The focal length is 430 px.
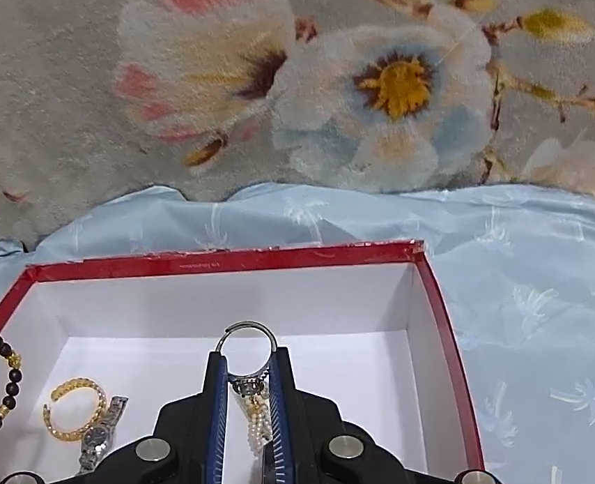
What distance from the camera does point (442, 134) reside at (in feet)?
1.310

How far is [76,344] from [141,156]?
0.206m

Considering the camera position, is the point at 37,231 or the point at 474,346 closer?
the point at 474,346

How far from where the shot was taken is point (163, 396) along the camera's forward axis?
31.3 centimetres

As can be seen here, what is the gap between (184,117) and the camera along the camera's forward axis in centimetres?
39.1

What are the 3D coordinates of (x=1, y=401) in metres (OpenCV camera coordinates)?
(-0.230, 0.125, 0.264)

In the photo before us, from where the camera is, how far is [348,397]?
30.2cm

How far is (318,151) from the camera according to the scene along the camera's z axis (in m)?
0.423

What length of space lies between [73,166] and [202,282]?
239 millimetres

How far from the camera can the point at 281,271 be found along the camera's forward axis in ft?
1.032

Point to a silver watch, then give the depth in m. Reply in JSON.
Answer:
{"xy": [101, 436], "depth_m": 0.272}

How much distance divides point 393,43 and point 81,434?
0.405 meters

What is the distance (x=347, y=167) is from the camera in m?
0.431

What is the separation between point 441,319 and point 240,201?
0.227 metres

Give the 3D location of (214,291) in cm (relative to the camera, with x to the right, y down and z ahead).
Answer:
(-6.3, 3.8, 32.8)

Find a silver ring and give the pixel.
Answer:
(245, 342)

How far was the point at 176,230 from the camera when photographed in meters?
0.405

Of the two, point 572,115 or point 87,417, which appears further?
point 572,115
